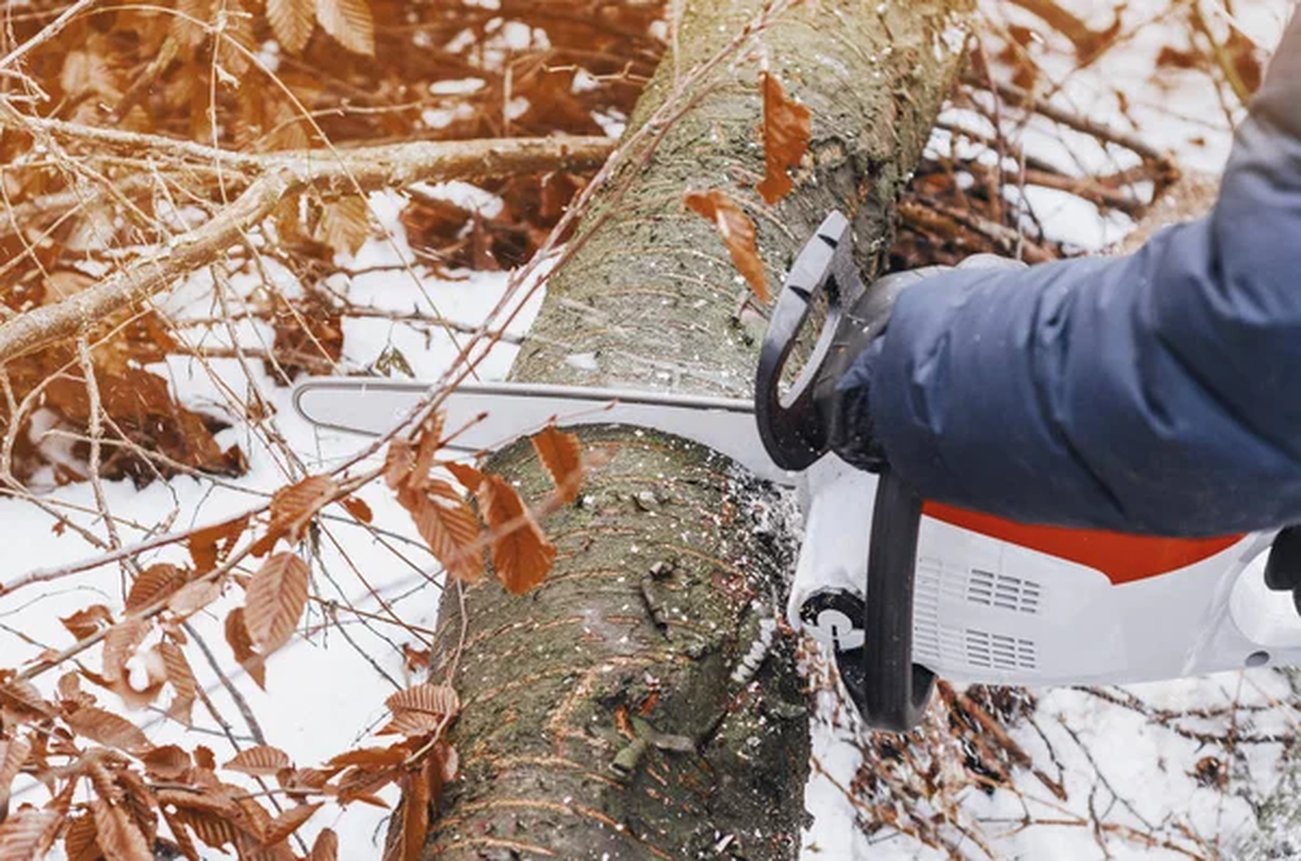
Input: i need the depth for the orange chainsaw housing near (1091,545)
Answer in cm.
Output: 99.8 cm
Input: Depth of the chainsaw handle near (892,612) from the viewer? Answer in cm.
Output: 100.6 cm
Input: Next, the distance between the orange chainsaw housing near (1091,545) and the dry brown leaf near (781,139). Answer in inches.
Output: 11.3 in
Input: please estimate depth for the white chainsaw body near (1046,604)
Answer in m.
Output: 1.021 m
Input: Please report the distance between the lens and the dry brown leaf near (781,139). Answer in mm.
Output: 1021 mm
